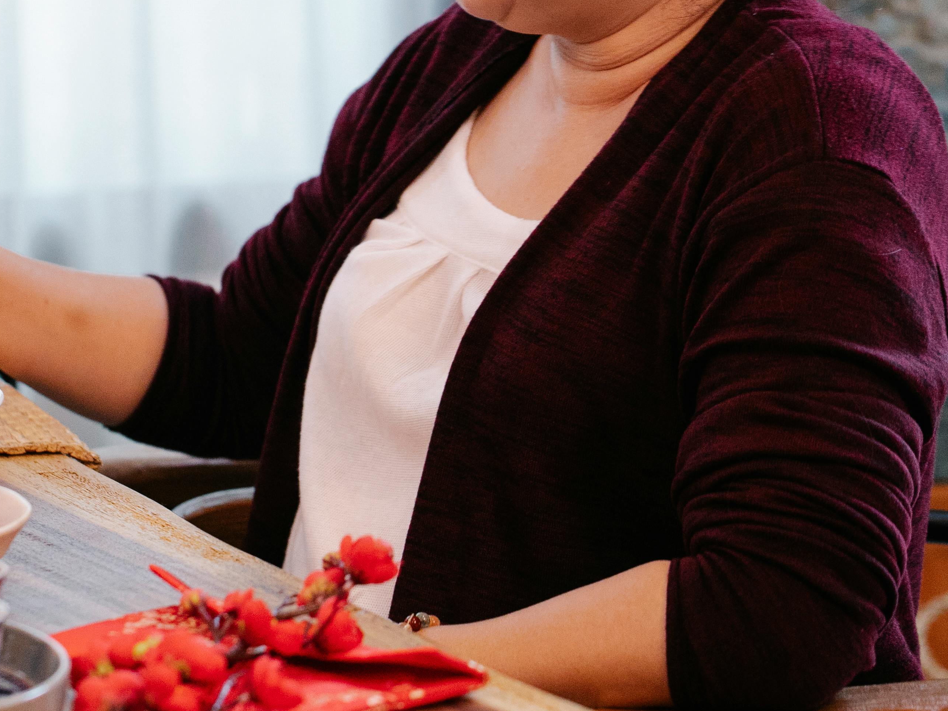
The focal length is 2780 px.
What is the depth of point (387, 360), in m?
1.622
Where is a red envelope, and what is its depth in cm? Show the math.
Location: (315, 681)
Edge pixels: (70, 655), (478, 688)
Apparent size = sqrt((478 - 70)^2 + (688 - 655)^2) = 409 px
True size: about 16.7 cm
Distance from the camera = focal length * true size / apparent size = 2780 * 16.7 / 409 = 113.5 cm
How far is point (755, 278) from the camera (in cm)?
137.9
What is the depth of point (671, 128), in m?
1.510
